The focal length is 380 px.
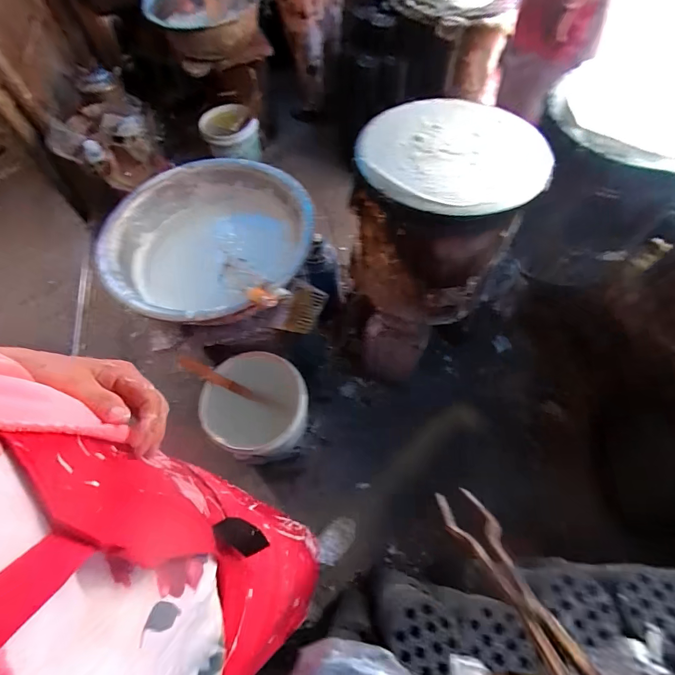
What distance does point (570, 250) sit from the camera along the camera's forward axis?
0.973 metres

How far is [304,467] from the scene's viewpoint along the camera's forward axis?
4.332 feet

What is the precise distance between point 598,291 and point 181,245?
48.29 inches

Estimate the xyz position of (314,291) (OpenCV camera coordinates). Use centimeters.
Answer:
(-6.1, -12.3, 100.1)

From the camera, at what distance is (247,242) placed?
40.63 inches

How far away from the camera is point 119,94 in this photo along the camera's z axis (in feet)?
5.145

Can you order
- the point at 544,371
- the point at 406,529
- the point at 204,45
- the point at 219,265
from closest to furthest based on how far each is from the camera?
the point at 219,265 → the point at 406,529 → the point at 544,371 → the point at 204,45

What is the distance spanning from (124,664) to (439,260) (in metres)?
0.760

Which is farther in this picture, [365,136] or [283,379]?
[283,379]

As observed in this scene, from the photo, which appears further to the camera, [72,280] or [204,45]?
[72,280]

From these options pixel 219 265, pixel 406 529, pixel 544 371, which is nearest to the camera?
pixel 219 265

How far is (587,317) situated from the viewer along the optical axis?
1203 millimetres

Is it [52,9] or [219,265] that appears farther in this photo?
[52,9]

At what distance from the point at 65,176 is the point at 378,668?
7.045 feet

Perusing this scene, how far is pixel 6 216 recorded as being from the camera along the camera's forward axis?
75.80 inches

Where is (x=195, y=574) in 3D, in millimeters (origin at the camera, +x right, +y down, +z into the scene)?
(-105, 175, 278)

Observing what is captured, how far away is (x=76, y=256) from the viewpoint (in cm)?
180.0

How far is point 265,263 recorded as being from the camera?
3.115 ft

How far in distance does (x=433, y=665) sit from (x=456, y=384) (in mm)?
1072

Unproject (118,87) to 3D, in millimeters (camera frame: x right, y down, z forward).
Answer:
(-917, -1047, 1573)

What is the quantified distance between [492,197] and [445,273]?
18.1cm

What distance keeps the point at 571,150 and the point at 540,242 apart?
0.259 meters

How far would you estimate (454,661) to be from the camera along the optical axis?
51.2 cm
